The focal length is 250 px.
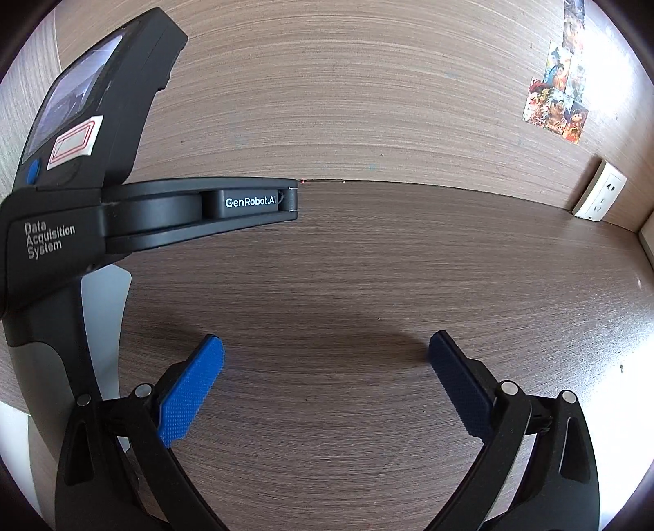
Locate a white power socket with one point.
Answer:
(599, 191)

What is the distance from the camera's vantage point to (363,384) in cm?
10.3

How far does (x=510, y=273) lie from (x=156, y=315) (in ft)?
0.742

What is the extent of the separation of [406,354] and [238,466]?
0.094 m

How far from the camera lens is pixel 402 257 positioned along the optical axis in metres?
0.144

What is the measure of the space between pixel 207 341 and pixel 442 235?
15.2cm

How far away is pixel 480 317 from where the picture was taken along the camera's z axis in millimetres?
121

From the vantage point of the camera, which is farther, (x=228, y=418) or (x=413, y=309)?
(x=413, y=309)

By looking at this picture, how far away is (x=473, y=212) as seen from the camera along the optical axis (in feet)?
0.562

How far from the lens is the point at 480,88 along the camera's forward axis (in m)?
0.112

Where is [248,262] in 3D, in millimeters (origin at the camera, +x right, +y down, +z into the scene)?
(-46, -3, 142)

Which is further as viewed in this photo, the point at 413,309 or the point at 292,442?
the point at 413,309

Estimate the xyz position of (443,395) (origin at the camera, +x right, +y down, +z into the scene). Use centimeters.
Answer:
(5.5, 6.0, 9.8)

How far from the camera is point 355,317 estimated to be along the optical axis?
0.401 feet

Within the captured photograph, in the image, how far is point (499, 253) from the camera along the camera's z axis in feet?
0.485

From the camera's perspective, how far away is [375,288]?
132mm

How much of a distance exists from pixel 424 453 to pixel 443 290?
8.8 centimetres

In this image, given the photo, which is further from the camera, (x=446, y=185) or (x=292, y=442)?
(x=446, y=185)
